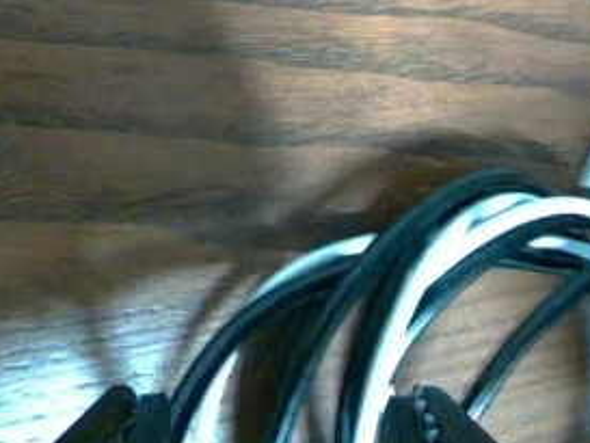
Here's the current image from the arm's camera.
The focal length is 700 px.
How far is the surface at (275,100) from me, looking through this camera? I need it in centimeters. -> 12.4cm.
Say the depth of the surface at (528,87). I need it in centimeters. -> 14.7cm.
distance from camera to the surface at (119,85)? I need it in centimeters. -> 11.3cm.
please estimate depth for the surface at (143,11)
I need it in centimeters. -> 11.3cm.
